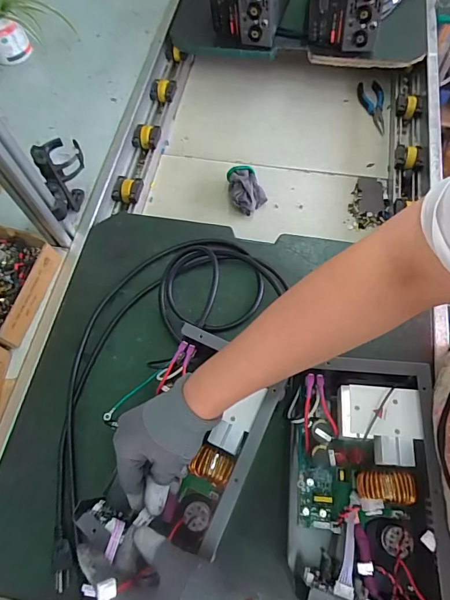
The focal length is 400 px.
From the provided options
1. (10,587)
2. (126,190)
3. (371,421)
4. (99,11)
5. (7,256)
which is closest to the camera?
(371,421)

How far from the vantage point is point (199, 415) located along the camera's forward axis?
1.199 ft

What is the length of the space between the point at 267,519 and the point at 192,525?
153 millimetres

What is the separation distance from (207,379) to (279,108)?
30.82 inches

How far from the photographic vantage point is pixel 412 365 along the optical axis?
439 mm

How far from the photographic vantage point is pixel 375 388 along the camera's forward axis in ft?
1.461

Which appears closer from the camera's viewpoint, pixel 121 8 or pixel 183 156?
pixel 183 156

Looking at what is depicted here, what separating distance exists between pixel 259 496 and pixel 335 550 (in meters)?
0.124

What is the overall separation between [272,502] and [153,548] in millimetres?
235

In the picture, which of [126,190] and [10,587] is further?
[126,190]

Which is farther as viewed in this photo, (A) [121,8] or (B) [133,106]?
(A) [121,8]

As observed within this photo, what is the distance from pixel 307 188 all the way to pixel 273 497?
0.601m

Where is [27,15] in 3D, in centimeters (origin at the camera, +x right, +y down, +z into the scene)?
(-42.9, -61.8, 86.8)

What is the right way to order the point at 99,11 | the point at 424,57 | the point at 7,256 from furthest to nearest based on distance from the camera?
the point at 99,11 > the point at 424,57 > the point at 7,256

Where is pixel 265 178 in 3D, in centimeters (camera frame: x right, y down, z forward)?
(8.7, -26.1, 86.2)

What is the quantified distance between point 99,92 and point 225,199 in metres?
0.378

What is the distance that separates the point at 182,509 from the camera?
467mm

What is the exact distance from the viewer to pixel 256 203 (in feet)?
2.664

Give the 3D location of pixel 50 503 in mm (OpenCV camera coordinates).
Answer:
(-239, 278, 546)

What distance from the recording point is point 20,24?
33.49 inches

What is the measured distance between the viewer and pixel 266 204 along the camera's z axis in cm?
83.0

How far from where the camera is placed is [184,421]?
14.67 inches

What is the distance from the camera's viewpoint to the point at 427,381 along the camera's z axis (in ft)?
1.421
